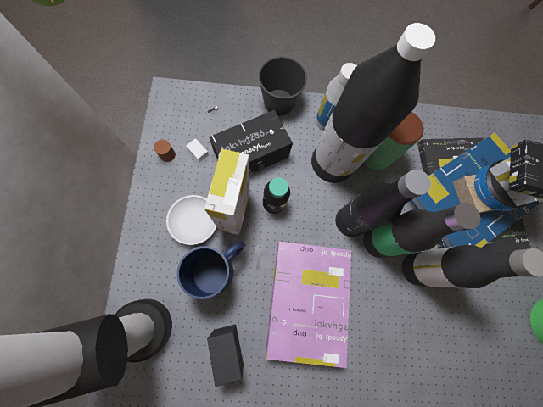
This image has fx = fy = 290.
Prompt: How far is the cylinder at [165, 150] from the surface at [437, 207]?
Response: 0.510 meters

Prompt: How far is the bottle at [381, 203] from the mug at [207, 270]?
Response: 0.310 meters

Prompt: How far is the bowl at [189, 220] from the surface at [473, 215]?
Response: 0.427 meters

Prompt: How far is the surface at [489, 102] from the surface at [336, 324]?
Response: 1.466 meters

Prompt: How far is the surface at [531, 106] from the surface at [73, 365]?
Response: 1.914 meters

Prompt: I'd like the distance from the camera to the surface at [437, 207].
Response: 0.529 meters

Prompt: Estimate depth: the bottle at [381, 203].
Response: 0.381 meters

